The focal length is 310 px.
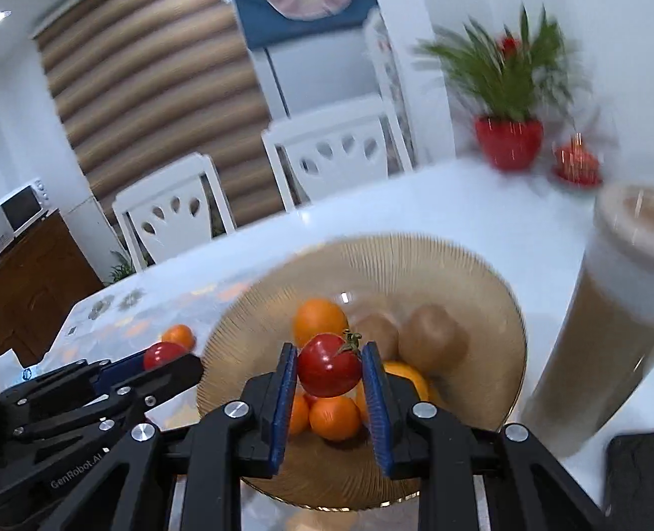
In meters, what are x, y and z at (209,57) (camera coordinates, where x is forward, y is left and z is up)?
(1.360, 0.652, 1.177)

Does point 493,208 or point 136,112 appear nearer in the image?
point 493,208

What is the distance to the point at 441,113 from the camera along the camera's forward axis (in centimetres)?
65.0

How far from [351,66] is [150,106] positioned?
1.203 m

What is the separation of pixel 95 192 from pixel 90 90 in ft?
2.217

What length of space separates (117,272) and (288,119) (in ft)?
5.974

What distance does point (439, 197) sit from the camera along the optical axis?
538 millimetres

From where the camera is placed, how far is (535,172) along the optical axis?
537mm

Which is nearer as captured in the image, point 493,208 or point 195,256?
point 493,208

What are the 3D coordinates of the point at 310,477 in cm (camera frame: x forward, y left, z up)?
(18.7, 1.2, -15.4)

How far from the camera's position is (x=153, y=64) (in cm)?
128.4

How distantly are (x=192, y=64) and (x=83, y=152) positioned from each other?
876mm

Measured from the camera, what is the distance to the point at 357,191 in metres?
0.649

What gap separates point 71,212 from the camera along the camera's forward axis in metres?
1.557

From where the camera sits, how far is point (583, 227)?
361 millimetres

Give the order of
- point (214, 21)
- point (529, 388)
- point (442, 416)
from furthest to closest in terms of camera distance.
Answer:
point (214, 21)
point (529, 388)
point (442, 416)

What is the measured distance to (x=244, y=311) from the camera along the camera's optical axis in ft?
1.027

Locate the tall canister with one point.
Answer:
[621,316]
